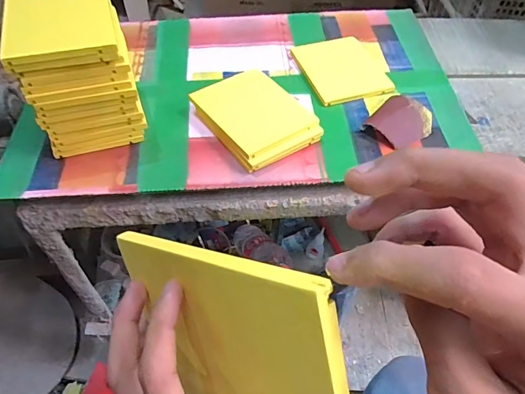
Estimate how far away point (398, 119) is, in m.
0.521
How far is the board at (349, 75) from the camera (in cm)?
61.2
